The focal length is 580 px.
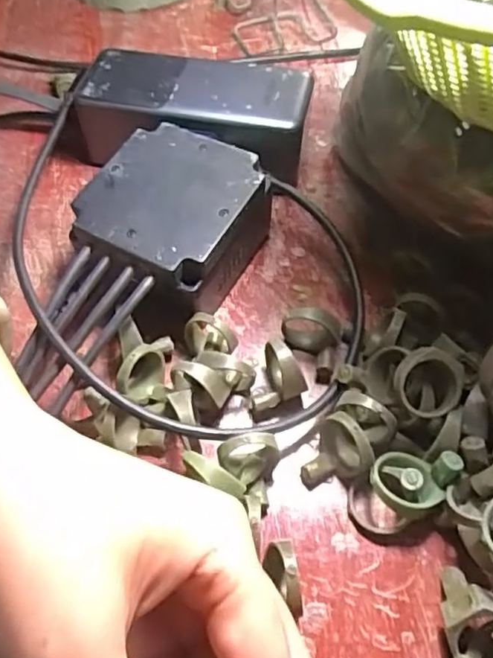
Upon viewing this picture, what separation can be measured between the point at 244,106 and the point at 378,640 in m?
0.245

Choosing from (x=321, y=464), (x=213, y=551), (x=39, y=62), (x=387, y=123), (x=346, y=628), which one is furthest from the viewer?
(x=39, y=62)

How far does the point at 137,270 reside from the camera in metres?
0.254

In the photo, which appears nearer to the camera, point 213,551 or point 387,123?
point 213,551

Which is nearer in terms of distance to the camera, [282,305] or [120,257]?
[120,257]

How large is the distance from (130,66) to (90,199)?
0.342 ft

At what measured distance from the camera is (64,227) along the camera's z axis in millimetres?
324

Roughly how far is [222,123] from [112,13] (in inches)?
8.41

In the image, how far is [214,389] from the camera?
0.817 ft

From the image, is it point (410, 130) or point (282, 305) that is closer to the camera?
point (410, 130)

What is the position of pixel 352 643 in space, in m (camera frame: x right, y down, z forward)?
(0.037, 0.111, 0.219)

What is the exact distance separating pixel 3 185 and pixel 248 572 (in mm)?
274

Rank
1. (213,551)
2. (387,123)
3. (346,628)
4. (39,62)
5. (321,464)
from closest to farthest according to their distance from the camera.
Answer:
(213,551) → (346,628) → (321,464) → (387,123) → (39,62)

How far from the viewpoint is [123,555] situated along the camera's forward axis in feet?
0.506

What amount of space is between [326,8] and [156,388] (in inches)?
13.28

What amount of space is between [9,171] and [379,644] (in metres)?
0.310

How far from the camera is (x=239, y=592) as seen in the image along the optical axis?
0.161m

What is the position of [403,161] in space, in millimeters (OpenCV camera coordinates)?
(70, -76, 263)

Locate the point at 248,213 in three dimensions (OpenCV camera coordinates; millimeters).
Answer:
(1, -55, 273)

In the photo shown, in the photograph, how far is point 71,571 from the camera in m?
0.149

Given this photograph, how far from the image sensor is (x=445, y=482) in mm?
231

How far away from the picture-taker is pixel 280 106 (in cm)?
30.3

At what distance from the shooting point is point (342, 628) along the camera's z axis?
22.1cm
